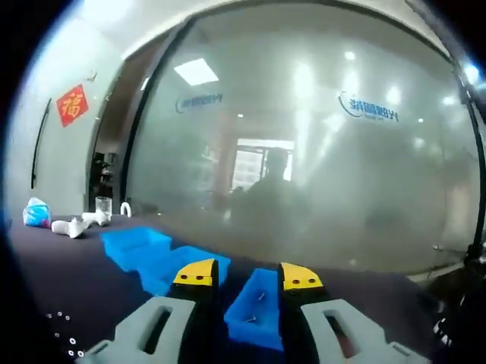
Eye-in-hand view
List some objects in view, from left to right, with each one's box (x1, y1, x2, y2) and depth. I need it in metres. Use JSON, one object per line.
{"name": "blue plastic tray", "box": [101, 228, 172, 271], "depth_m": 0.362}
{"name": "white curved plastic object", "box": [120, 202, 131, 218], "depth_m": 0.614}
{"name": "blue plastic tray", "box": [138, 246, 231, 296], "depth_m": 0.201}

